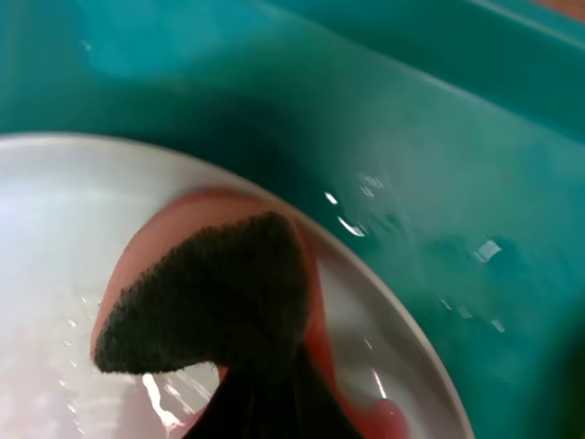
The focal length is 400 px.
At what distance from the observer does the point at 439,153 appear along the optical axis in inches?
3.84

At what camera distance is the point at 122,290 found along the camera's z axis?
9.9 cm

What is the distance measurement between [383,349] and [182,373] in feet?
0.177

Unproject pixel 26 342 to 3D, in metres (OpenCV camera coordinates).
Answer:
(-0.076, 0.035, 0.108)

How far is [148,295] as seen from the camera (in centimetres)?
9.4

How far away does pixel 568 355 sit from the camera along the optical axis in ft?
0.342

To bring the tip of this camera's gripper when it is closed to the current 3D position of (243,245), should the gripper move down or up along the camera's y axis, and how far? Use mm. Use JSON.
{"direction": "up", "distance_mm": 29}

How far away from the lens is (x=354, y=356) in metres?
0.105

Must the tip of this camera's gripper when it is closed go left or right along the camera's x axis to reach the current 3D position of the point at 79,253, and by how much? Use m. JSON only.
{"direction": "left", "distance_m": 0.053}

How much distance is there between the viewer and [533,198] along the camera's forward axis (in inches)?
3.89

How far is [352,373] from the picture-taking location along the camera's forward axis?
4.19 inches

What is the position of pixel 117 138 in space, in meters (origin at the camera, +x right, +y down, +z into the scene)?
(-0.044, -0.021, 0.098)

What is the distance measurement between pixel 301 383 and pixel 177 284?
3.7 cm

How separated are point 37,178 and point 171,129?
38 millimetres

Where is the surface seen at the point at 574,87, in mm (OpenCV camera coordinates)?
(64, -30, 92)

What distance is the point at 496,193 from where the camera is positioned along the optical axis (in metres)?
0.099

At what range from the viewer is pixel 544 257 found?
101mm

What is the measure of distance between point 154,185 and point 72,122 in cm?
2.6

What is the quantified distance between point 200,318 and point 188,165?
1.45 inches

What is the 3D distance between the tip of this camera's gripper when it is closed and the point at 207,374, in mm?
22

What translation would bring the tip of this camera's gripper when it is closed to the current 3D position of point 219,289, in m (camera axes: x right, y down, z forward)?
(-0.011, -0.019, -0.006)

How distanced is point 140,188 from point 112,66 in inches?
1.21
